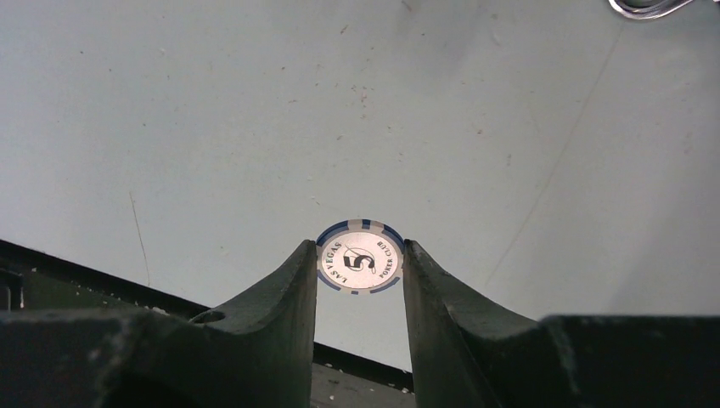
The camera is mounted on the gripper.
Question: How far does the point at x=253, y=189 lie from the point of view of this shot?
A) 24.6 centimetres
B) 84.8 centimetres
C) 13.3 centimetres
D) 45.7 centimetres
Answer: A

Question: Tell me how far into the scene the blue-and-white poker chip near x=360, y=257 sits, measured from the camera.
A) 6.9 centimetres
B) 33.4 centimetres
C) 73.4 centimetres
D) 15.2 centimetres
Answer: D

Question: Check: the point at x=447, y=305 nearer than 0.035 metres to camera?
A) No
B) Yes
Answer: A

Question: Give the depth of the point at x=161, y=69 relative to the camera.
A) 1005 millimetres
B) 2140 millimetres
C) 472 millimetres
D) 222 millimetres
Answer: D

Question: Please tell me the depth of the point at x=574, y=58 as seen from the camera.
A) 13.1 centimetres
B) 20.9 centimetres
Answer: B

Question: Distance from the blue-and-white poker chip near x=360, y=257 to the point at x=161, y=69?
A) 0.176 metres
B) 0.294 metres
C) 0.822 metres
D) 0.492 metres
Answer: A

